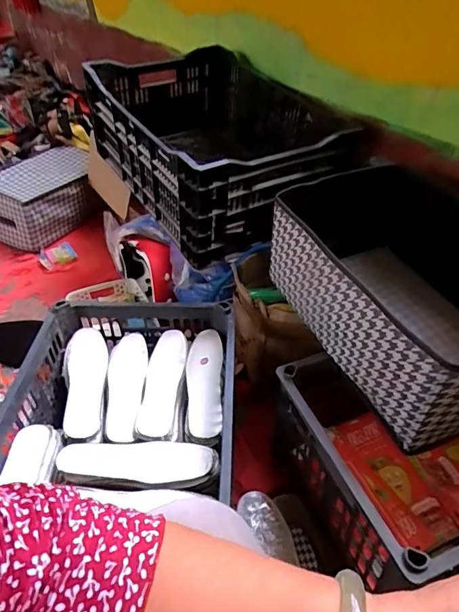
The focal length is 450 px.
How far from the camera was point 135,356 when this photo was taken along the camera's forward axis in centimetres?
84.5

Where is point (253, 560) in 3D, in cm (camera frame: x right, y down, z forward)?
(1.4, 14.9, 26.3)

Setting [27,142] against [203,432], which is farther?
[27,142]

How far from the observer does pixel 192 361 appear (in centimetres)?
83.1

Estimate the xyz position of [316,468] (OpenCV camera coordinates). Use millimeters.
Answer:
(139, 261, 721)

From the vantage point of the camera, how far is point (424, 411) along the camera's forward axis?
55.3 centimetres

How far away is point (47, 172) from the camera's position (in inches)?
61.20

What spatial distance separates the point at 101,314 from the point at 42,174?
864 millimetres

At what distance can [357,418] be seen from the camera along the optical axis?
2.861ft

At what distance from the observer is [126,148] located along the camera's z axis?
1065 mm

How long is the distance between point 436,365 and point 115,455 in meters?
0.481

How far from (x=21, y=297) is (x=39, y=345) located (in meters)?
0.658

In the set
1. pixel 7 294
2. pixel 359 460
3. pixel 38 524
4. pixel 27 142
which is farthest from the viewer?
pixel 27 142

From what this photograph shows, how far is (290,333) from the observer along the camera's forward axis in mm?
844

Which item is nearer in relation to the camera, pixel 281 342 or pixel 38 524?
pixel 38 524

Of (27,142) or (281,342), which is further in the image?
(27,142)

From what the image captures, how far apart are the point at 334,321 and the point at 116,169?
81.0 centimetres

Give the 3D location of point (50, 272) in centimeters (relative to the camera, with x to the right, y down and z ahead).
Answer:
(-58.7, -11.0, 147.5)

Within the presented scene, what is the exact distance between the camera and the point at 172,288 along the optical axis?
1.110 meters

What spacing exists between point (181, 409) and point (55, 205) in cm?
107.6

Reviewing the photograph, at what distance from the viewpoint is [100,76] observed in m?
1.102

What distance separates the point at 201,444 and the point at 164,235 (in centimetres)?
65.4

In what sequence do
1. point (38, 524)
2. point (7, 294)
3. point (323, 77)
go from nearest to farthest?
point (38, 524)
point (323, 77)
point (7, 294)
